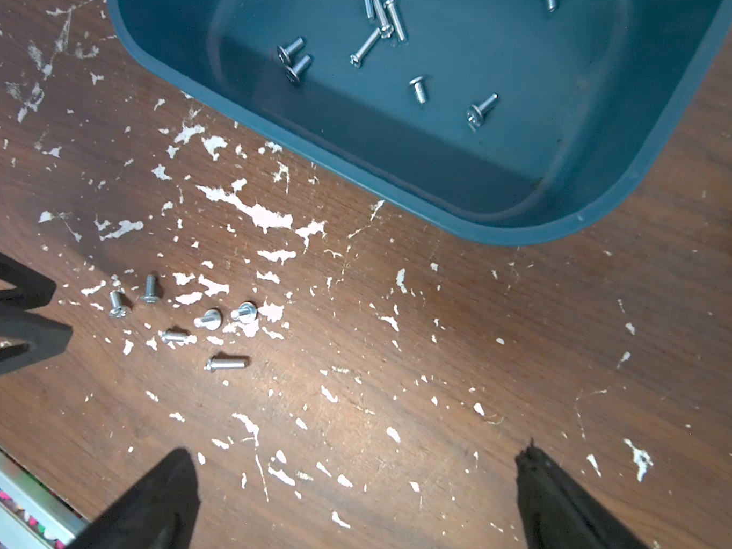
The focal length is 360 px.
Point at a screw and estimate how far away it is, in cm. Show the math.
Location: (358, 55)
Edges: (352, 64), (377, 27)
Size in pixels = √((377 − 352)² + (64 − 27)²) = 45 px
Physical size ≈ 2.4 cm
Distance from the camera = focal length × physical size / size in pixels = 360 × 2.4 / 45 = 19.2 cm
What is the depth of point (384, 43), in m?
0.206
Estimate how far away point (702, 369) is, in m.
0.170
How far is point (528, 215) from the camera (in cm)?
18.3
